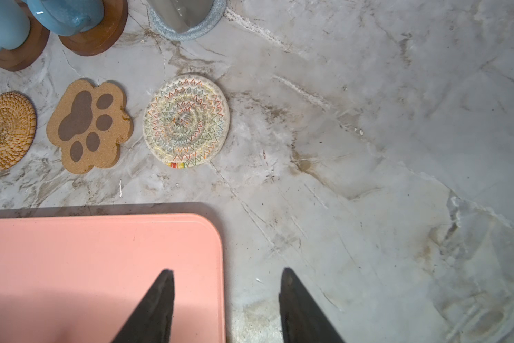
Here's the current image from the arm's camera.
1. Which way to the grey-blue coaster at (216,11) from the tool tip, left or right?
The answer is left.
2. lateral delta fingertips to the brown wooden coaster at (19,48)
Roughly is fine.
Should be 31 centimetres to the left.
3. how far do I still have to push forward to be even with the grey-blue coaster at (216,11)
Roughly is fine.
It's 26 centimetres.
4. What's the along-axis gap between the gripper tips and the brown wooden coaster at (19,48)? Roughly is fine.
Something like 30 centimetres.
